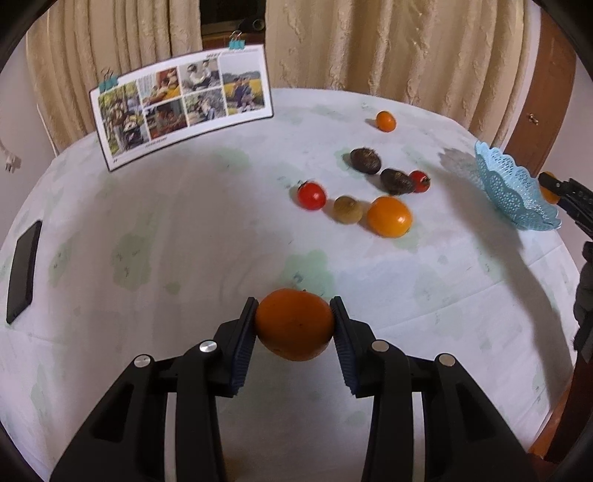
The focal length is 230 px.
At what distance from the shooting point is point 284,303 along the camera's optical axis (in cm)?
9.8

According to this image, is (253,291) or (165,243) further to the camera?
(165,243)

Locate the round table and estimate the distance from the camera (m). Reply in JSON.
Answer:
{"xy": [185, 241], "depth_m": 0.183}

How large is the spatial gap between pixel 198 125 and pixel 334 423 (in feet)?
1.293

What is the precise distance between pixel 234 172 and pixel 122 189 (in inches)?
6.12

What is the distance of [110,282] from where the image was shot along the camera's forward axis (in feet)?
0.495

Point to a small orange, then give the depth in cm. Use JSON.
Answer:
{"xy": [386, 121], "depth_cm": 33.6}

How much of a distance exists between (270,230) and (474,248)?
0.739 feet

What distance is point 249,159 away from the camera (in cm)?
26.4

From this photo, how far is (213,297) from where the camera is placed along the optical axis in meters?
0.154

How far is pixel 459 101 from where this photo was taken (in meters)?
0.620

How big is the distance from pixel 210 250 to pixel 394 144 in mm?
322

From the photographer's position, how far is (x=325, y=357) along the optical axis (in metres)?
0.133

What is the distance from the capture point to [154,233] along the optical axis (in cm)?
18.6

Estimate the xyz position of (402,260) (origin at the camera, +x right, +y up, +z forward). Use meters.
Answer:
(0.095, -0.014, 0.184)

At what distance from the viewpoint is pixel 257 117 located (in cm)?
34.1

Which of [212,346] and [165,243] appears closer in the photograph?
[212,346]

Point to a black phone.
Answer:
(24, 267)

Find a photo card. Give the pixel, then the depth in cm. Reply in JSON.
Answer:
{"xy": [182, 108], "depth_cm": 27.1}

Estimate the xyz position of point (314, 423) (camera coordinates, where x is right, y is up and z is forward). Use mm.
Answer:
(12, -108, 106)

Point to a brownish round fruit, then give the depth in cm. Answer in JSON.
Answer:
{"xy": [347, 210], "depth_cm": 19.3}

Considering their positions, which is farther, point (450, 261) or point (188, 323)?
point (450, 261)
